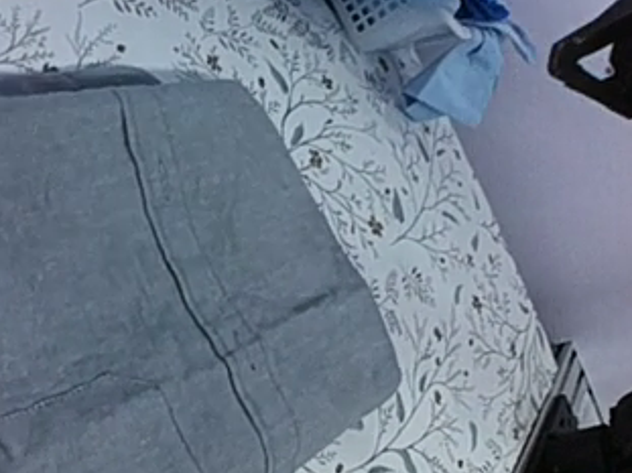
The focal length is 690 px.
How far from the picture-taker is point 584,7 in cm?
71.3

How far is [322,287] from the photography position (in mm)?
396

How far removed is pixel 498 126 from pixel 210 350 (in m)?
0.594

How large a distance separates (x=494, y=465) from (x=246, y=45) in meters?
0.400

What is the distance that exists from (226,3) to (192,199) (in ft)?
0.703

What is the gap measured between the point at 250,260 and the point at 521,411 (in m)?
0.398

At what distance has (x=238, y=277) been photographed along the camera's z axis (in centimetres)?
34.7

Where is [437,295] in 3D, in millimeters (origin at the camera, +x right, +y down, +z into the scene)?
(104, 50, 584)

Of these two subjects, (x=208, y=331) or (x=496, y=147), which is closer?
(x=208, y=331)

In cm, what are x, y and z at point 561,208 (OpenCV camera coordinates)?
(29.2, -3.3, 78.7)

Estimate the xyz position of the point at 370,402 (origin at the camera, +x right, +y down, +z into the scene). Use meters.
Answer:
(0.033, 0.098, 0.399)

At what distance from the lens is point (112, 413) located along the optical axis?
0.251m

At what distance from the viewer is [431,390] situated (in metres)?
0.519

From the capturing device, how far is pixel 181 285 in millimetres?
311

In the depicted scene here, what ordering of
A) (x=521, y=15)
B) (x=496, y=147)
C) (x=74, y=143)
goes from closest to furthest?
1. (x=74, y=143)
2. (x=521, y=15)
3. (x=496, y=147)

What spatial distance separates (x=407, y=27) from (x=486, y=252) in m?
0.254

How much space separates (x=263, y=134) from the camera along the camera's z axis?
16.10 inches

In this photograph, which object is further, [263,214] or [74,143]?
[263,214]

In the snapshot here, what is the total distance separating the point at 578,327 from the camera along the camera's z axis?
2.677 feet

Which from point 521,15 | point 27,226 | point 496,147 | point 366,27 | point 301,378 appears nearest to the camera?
point 27,226

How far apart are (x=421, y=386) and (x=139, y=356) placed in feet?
0.951

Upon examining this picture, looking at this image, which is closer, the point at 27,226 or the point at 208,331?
the point at 27,226

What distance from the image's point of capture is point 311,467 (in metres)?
0.384
